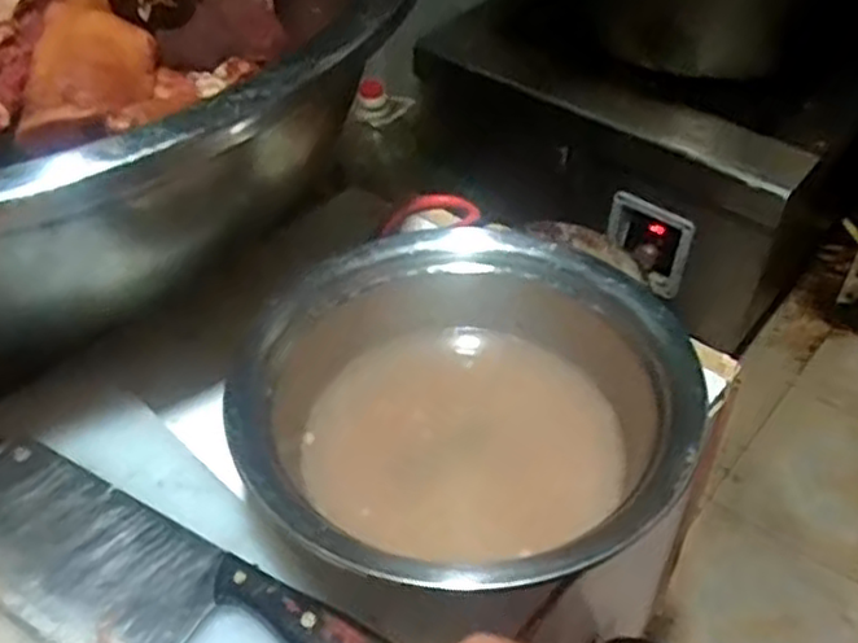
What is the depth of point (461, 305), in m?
0.451
